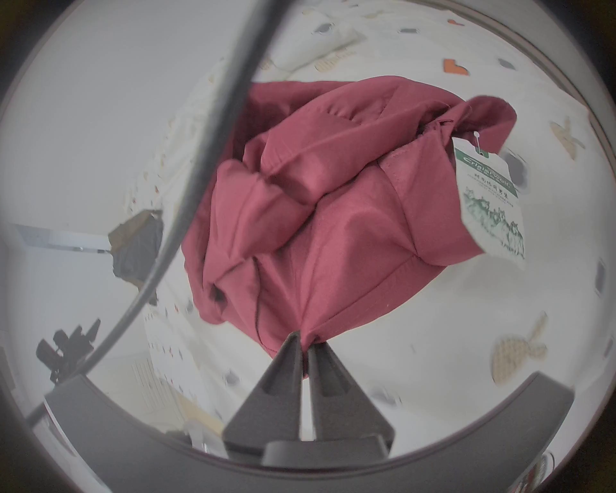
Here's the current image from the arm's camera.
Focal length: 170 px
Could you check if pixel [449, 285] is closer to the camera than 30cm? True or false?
True
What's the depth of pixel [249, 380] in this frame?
23.8cm
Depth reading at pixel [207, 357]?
31.1cm
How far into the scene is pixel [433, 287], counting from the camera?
13.1cm
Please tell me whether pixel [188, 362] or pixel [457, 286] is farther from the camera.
Pixel [188, 362]
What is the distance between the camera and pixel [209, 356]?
30.5cm
